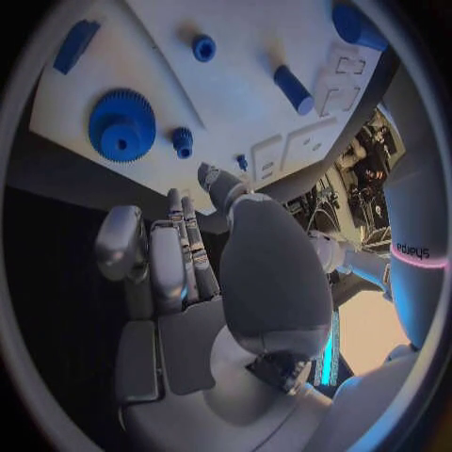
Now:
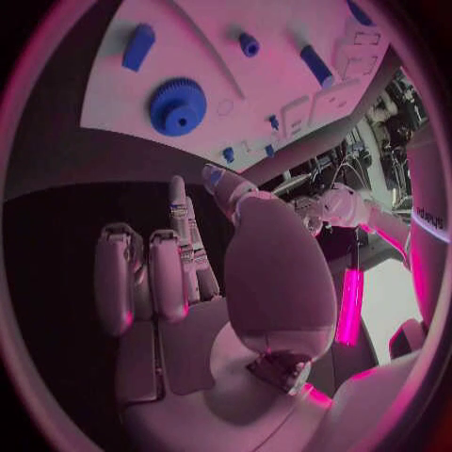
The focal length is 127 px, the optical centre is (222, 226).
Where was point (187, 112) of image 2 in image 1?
[128, 132]
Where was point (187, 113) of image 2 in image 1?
[128, 134]
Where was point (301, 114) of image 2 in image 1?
[273, 156]
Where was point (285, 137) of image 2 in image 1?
[255, 181]
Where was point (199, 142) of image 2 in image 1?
[152, 174]
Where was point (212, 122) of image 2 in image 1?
[166, 152]
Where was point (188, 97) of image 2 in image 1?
[133, 114]
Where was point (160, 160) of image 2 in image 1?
[110, 187]
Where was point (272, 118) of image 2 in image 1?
[240, 157]
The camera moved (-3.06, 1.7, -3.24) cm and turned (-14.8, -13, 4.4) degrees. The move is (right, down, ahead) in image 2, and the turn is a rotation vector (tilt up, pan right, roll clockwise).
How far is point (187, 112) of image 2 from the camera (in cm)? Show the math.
Match in image 1: (128, 132)
Lens distortion: too large to triangulate
Estimated depth: about 10.5 cm
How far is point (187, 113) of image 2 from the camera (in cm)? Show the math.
Match in image 1: (128, 134)
Lens distortion: too large to triangulate
Estimated depth: about 10.6 cm
